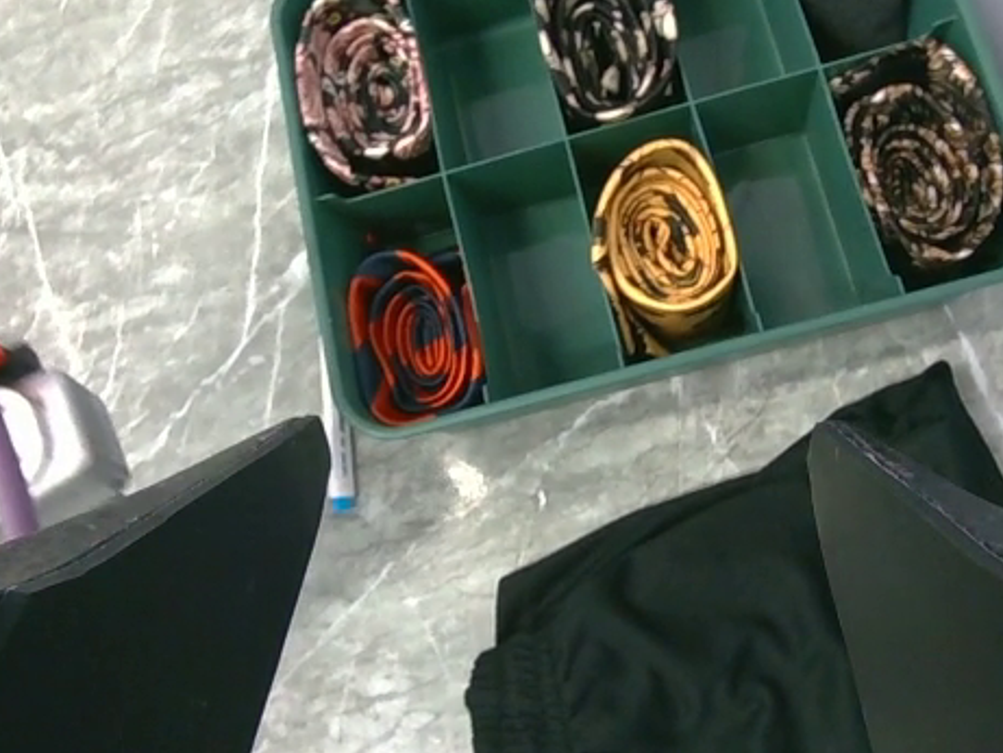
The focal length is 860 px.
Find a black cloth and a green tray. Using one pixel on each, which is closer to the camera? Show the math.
Black cloth: at (666, 710), depth ≈ 37.3 cm
Green tray: at (516, 188), depth ≈ 43.2 cm
Compare the depths: 37.3 < 43.2
Closer: black cloth
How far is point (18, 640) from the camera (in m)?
0.07
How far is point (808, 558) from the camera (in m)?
0.38
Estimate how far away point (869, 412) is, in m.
0.40
